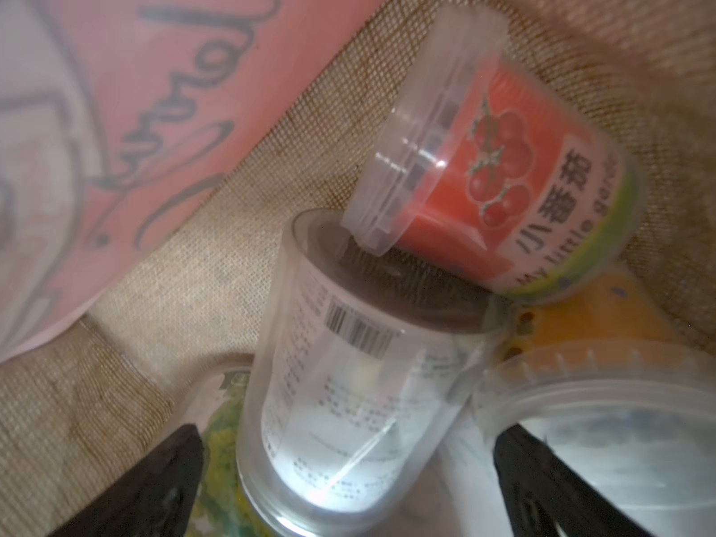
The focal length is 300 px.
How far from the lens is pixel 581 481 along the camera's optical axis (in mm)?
70

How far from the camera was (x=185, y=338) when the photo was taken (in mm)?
173

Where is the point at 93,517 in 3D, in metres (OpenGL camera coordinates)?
(-0.054, -0.047, -0.059)

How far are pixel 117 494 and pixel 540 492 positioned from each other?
0.098m

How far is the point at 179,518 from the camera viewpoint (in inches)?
3.26

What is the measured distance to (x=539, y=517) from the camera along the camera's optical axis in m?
0.081

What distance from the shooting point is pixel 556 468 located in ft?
0.243

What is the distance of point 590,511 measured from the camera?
0.063 metres

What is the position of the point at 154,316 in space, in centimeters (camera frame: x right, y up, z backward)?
(-11.7, -2.6, -16.9)

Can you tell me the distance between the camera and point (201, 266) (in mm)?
156

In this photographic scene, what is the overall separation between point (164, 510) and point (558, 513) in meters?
0.097

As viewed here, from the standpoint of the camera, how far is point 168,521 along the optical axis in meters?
0.079

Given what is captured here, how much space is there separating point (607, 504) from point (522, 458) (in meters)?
0.019
